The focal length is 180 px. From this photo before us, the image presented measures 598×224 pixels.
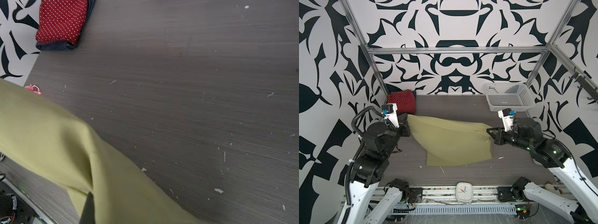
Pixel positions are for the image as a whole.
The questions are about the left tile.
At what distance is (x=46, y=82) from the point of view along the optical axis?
0.59m

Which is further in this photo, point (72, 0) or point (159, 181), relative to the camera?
point (72, 0)

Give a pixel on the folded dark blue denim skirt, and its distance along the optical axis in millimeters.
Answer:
(57, 46), 610 millimeters

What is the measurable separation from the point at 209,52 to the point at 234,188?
26.9cm

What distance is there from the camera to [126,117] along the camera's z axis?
454 mm

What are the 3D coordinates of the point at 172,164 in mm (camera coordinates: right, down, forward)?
(40, 98, 392)

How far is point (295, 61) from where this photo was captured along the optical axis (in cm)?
40.3

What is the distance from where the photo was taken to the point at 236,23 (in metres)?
0.46

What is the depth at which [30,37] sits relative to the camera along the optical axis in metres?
0.68

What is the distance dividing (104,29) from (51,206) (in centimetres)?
53.9

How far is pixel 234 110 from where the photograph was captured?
1.311 feet

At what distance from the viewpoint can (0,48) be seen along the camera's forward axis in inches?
22.67

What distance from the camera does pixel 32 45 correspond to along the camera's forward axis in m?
0.69

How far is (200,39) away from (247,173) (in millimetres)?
290

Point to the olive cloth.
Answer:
(38,132)

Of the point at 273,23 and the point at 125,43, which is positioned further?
the point at 125,43

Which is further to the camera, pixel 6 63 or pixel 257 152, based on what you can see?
pixel 6 63

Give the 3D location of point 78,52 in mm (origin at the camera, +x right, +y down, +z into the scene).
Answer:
(-256, -204, 595)

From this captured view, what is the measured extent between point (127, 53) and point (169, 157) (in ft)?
0.98
